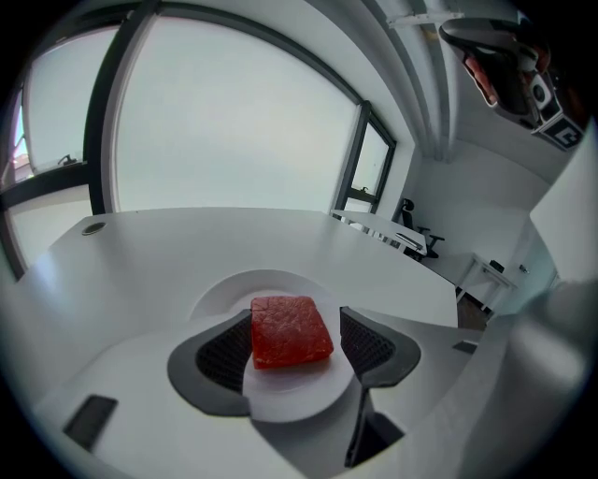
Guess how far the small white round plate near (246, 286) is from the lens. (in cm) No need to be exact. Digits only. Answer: 21
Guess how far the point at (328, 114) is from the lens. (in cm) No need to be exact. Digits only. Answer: 85
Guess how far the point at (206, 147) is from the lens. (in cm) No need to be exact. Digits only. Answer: 55
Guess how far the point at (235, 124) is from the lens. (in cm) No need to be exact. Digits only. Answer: 58
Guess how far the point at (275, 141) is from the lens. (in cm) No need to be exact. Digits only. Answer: 75
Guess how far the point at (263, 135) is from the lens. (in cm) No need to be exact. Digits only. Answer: 69
